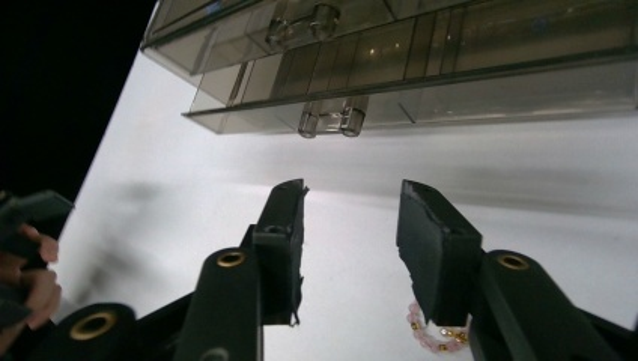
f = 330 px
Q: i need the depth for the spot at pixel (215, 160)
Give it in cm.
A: I'd estimate 30.6 centimetres.
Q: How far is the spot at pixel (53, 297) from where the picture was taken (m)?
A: Approximately 0.332 metres.
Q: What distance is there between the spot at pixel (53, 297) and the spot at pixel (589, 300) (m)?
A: Around 0.434 metres, point to point.
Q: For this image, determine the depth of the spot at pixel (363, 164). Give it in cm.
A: 20.3 centimetres, roughly.
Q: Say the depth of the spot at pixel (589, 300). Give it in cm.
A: Roughly 12.1 centimetres.
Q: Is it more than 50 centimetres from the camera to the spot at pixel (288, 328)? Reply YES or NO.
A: NO
